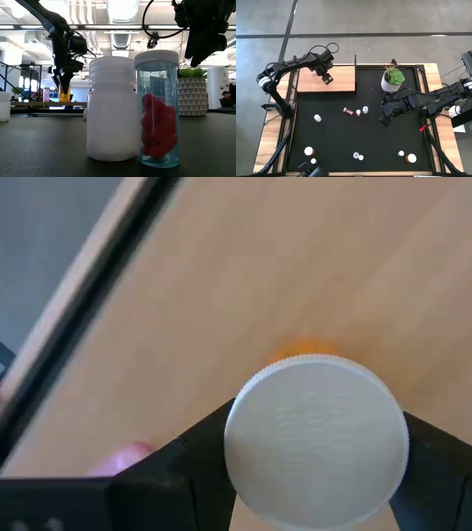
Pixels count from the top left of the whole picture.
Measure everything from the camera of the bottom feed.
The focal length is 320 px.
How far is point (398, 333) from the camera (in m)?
0.134
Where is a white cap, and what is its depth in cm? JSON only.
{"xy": [317, 442], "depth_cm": 7.2}
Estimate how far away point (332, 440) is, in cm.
7.1
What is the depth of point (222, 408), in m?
0.098
